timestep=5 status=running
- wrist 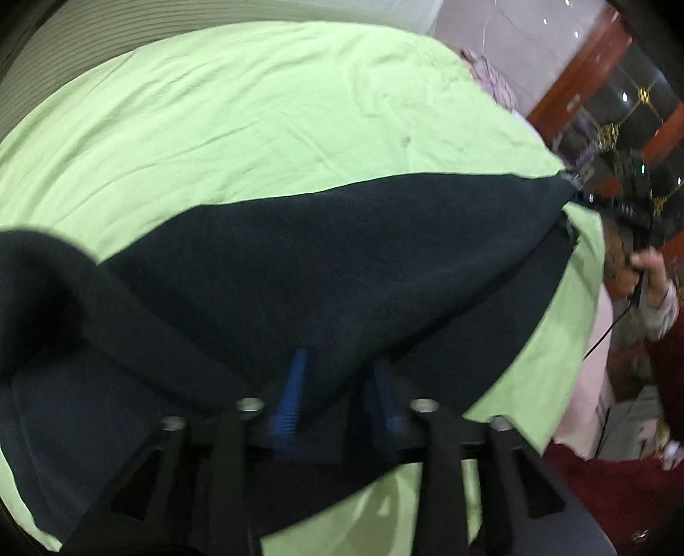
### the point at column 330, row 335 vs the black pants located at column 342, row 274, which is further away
The more distant is the black pants located at column 342, row 274.

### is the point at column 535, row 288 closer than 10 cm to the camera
no

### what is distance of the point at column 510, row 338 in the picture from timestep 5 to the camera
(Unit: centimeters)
Maybe 16.9 cm.

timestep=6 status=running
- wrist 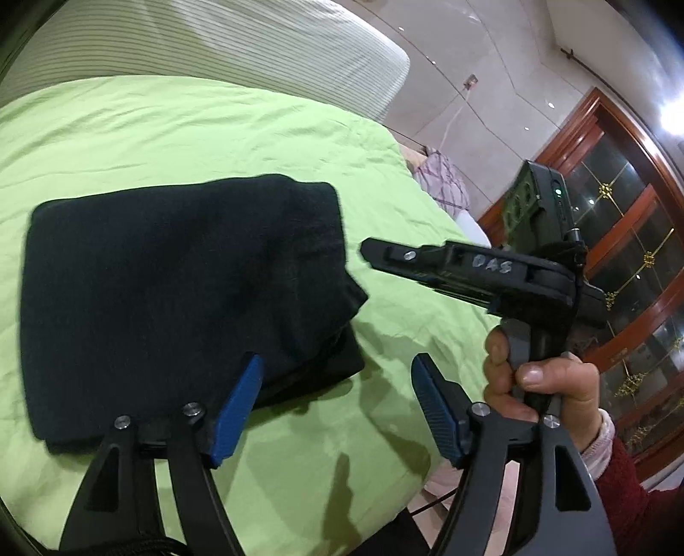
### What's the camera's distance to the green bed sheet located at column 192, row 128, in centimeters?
29.0 cm, roughly.

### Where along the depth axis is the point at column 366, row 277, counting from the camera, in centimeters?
32.2 cm.

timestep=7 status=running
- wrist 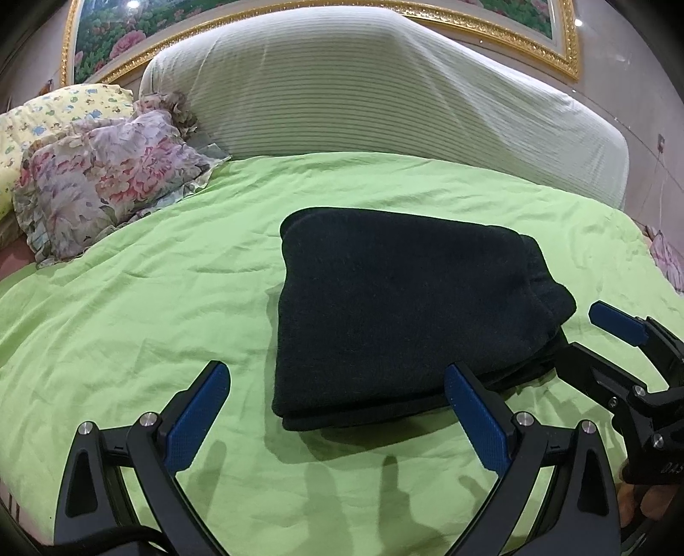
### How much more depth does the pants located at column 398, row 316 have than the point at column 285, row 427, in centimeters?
I'd say 3.1 cm.

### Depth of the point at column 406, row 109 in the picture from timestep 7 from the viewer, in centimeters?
44.1 cm from the camera.

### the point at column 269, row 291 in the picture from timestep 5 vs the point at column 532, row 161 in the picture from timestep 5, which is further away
I think the point at column 532, row 161 in the picture from timestep 5.

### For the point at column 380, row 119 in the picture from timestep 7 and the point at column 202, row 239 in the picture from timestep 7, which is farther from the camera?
The point at column 380, row 119 in the picture from timestep 7, it's more distant.

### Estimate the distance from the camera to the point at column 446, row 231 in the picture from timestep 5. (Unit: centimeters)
That's 18.7 cm.

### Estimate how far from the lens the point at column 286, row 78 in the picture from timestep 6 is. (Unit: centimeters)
Maybe 44.8 cm.

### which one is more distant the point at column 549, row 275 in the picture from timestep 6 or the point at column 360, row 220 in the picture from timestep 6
The point at column 360, row 220 in the picture from timestep 6 is deeper.

